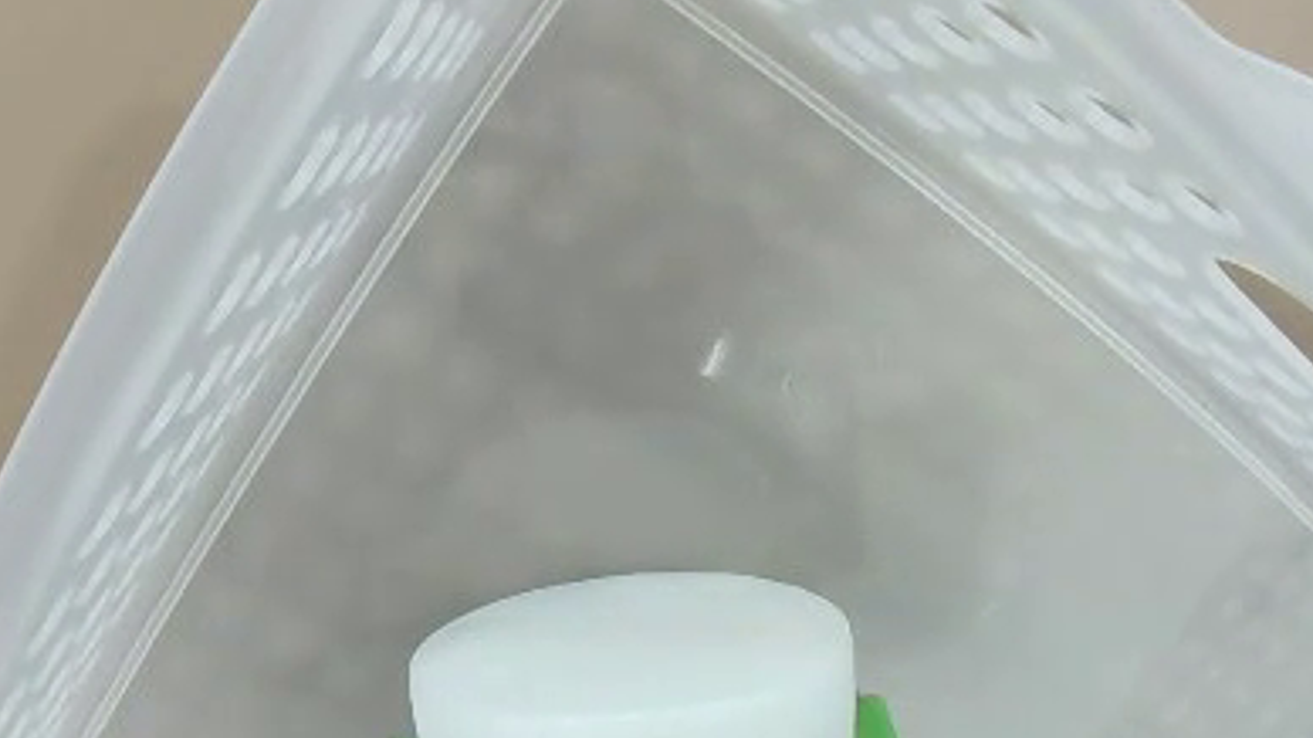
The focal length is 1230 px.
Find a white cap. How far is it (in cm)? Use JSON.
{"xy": [644, 705], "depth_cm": 12.0}
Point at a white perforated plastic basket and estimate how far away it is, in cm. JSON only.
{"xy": [698, 170], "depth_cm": 15.4}
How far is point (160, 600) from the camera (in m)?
0.169
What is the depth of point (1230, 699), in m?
0.183
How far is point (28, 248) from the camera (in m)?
0.156
